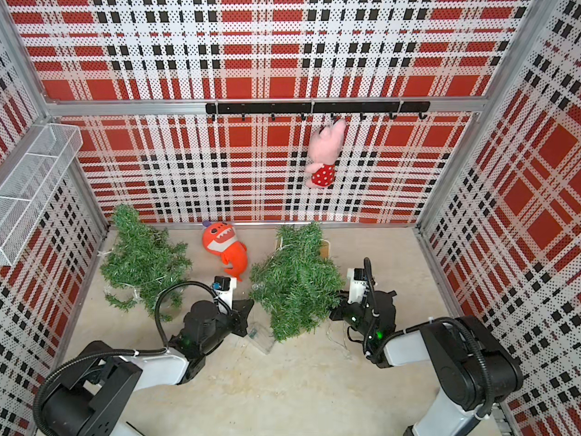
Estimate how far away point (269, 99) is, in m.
0.925
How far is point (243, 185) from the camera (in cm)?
117.2
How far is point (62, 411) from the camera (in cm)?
45.3
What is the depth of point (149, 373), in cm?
54.9
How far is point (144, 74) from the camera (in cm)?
86.3
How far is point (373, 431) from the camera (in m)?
0.802
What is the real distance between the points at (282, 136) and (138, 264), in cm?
56.4
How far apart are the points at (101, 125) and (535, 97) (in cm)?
110.8
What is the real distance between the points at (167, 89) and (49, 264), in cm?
58.7
